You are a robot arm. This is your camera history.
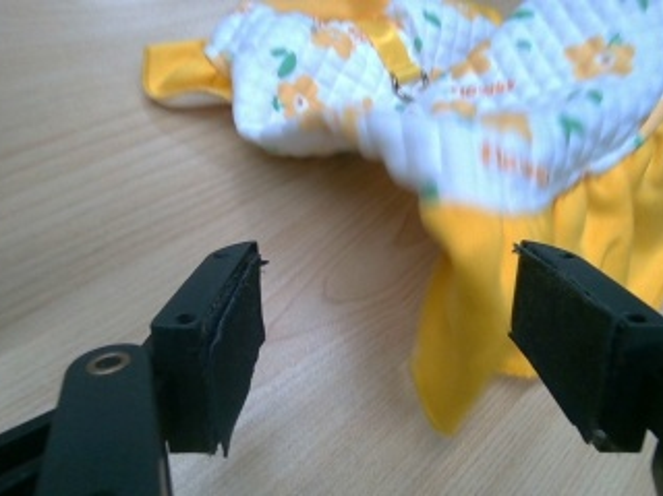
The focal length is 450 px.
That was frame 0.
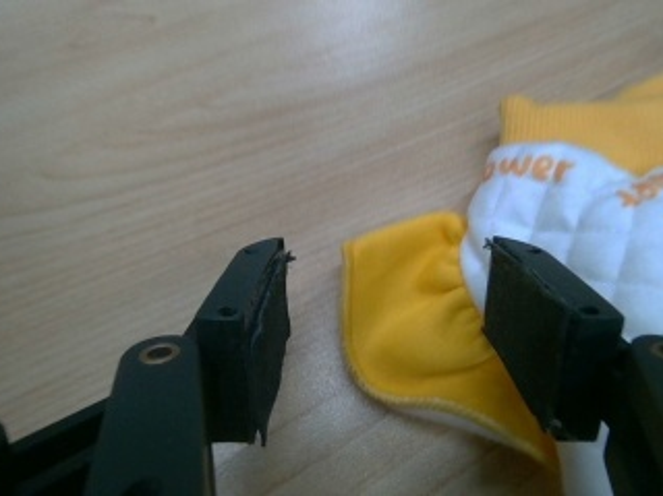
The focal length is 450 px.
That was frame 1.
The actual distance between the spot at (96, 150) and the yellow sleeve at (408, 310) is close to 4 inches.
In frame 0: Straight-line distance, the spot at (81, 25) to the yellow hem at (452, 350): 10 inches.
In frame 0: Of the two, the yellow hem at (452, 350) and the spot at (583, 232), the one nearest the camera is the yellow hem at (452, 350).
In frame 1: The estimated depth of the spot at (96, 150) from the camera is 6 inches.
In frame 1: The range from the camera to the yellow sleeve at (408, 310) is 4 inches.
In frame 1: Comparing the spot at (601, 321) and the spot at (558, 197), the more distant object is the spot at (558, 197).
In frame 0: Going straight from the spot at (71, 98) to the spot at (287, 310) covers 6 inches.
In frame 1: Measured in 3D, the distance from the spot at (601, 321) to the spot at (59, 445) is 3 inches.
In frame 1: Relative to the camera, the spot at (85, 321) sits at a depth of 5 inches.
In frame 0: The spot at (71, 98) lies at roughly 9 inches from the camera.
